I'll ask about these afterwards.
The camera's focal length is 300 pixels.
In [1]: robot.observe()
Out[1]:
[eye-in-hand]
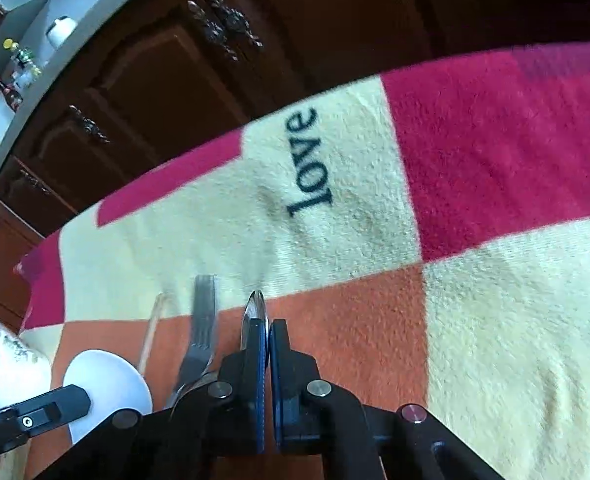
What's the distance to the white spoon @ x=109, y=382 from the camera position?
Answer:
4.7 inches
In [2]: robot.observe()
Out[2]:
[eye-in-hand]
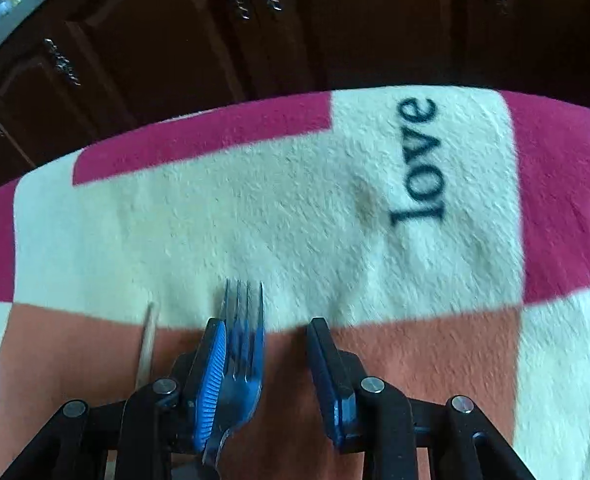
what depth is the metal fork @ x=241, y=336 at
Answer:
4.8 inches
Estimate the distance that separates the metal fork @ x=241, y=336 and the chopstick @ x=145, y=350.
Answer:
2.1 inches
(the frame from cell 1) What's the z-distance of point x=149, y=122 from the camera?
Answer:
23.5 inches
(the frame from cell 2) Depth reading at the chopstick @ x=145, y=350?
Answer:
5.1 inches
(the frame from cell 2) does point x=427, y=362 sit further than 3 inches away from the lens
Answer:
yes
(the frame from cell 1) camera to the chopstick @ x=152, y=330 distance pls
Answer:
7.3 inches
